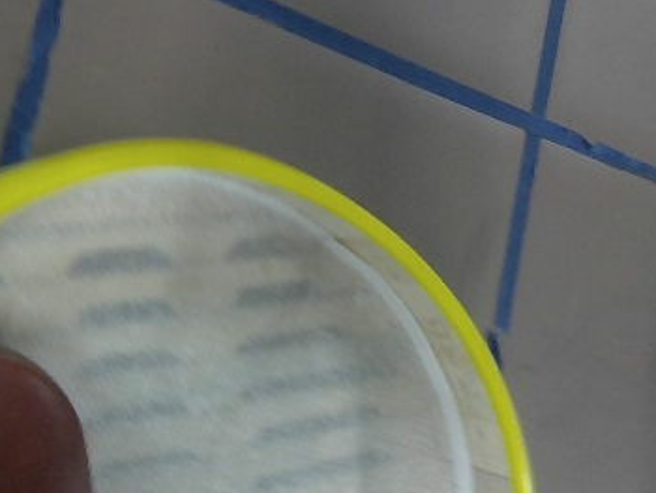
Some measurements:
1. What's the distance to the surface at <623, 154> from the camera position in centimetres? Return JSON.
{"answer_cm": 47.4}
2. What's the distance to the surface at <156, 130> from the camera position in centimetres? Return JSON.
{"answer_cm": 33.7}
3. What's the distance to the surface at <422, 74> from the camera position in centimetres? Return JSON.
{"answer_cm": 40.6}
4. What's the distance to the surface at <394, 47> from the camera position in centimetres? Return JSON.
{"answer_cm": 39.8}
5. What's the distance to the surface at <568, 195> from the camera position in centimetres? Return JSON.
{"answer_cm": 45.3}
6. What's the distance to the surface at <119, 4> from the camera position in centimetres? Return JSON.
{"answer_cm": 33.0}
